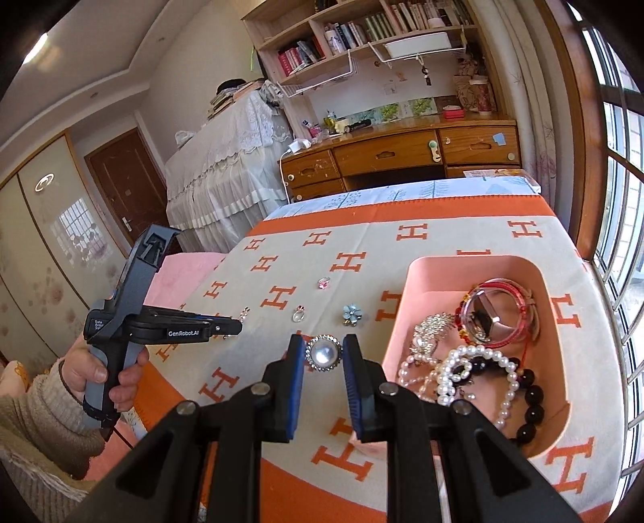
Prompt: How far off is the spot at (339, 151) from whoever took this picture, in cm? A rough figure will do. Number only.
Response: 104

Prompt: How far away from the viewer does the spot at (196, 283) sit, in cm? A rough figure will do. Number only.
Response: 84

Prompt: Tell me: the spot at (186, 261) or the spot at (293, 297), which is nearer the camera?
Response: spot at (293, 297)

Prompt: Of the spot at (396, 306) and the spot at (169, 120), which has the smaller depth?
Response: spot at (396, 306)

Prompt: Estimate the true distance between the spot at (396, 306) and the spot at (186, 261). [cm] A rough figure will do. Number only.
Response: 115

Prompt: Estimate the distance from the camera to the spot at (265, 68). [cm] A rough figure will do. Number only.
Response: 104

